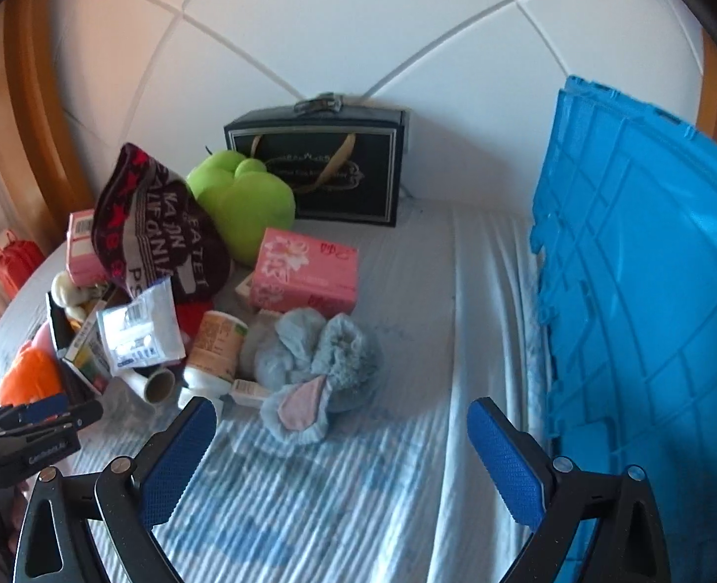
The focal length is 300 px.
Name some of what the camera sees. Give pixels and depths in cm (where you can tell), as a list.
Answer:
- black gift box [318,165]: 43.4 cm
- grey plush [318,363]: 25.0 cm
- green plush [244,195]: 35.0 cm
- blue plastic crate [644,318]

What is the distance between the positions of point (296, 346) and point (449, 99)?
465 millimetres

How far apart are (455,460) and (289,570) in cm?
17.8

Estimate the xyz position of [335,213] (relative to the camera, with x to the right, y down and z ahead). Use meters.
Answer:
(-0.037, -0.129, 0.494)

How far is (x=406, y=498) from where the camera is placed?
0.717 feet

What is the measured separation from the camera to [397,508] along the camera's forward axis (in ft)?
0.698

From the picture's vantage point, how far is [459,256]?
0.435 metres

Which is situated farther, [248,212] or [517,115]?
[517,115]

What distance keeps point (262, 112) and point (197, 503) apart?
55.9 cm

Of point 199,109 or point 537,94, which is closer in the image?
point 537,94

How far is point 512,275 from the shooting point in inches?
16.10

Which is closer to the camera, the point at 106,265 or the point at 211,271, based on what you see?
the point at 106,265

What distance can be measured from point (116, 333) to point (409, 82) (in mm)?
547

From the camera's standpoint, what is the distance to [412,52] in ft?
1.256

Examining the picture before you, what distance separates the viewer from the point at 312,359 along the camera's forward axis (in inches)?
10.02

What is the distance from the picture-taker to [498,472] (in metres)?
0.077

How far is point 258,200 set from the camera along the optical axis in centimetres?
34.7

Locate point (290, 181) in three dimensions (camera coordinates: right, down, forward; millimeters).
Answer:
(-107, -178, 458)
